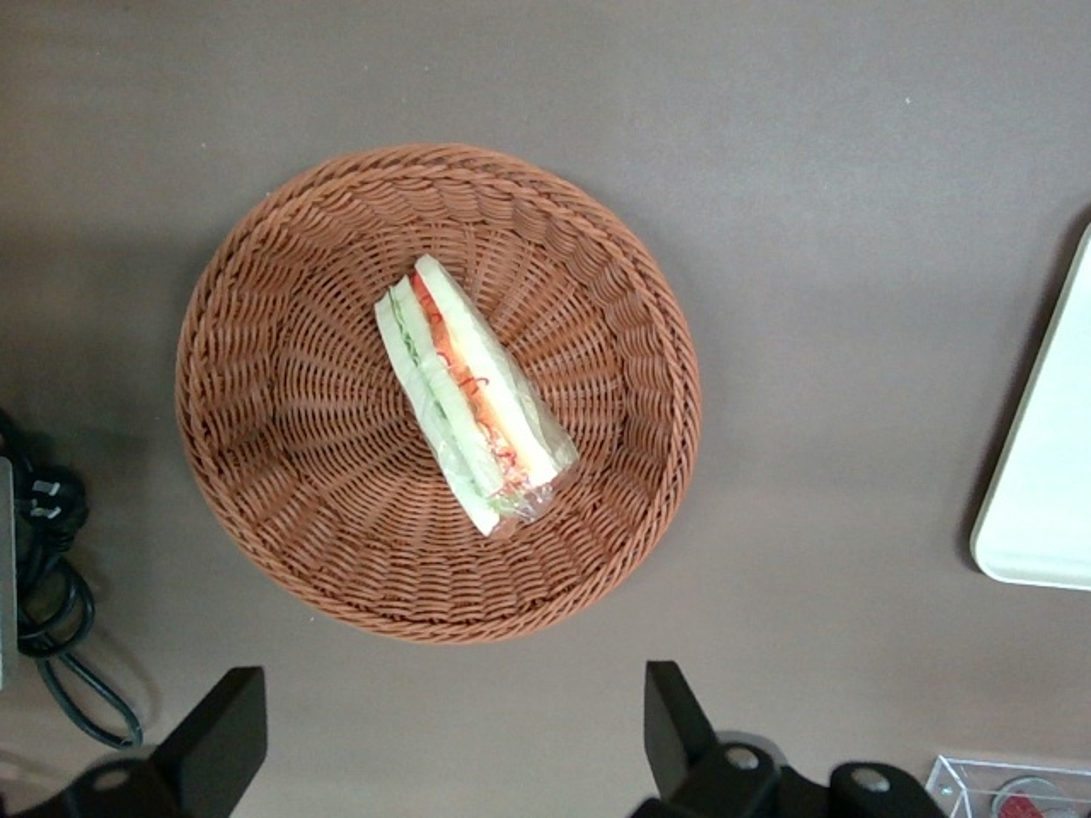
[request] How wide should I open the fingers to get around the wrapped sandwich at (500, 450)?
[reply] roughly 2.2 in
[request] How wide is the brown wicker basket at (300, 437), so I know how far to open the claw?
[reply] roughly 11.2 in
